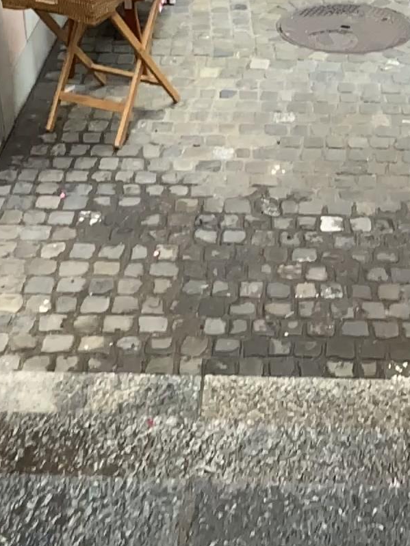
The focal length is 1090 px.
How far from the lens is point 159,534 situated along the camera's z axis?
7.81 ft

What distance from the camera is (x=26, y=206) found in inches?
170

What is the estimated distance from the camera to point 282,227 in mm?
4184

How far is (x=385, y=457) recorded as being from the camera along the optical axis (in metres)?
2.81

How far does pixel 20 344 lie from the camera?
3.55 m

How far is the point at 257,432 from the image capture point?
2.99 meters

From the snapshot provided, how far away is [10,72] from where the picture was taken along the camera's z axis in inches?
180

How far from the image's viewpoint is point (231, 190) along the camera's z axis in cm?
437

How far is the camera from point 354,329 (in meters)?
3.67
